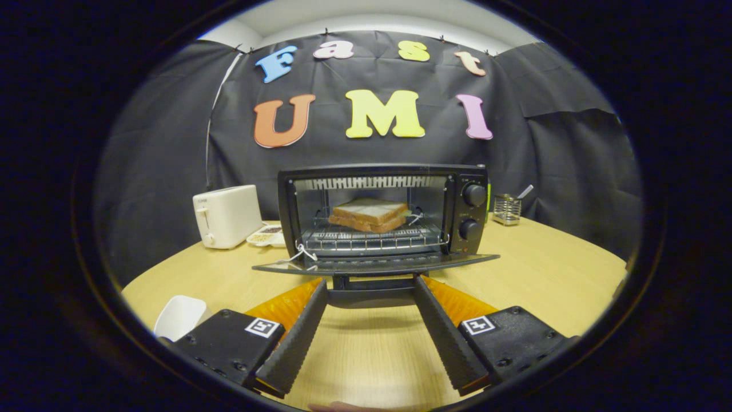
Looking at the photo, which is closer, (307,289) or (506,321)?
(506,321)

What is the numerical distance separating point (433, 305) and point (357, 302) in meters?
0.069

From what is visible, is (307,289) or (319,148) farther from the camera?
(319,148)

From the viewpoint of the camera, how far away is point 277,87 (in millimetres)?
649

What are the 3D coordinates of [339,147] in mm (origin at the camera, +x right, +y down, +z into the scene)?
(-128, -318, 730)

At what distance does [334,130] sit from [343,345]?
0.813m

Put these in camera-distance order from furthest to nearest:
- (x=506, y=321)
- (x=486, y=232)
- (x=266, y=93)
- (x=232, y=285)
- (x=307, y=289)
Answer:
(x=266, y=93), (x=486, y=232), (x=232, y=285), (x=307, y=289), (x=506, y=321)

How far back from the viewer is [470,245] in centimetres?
28.2

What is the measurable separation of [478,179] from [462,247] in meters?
0.131

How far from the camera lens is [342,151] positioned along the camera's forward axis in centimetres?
73.3

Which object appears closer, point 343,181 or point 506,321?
point 506,321

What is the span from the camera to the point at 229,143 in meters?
0.658

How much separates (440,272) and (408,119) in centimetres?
73.8

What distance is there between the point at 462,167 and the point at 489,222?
0.390 metres

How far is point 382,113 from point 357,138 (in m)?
0.181

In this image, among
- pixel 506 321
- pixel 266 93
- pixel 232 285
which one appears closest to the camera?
pixel 506 321

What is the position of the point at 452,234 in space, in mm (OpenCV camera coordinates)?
(129, 37, 274)

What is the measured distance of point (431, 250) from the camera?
307mm

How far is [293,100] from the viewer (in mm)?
676

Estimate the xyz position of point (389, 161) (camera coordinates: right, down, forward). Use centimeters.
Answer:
(7.9, -25.1, 74.6)

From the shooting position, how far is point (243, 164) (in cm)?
69.7

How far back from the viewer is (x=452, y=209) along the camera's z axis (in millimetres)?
268

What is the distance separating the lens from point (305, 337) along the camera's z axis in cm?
7.9
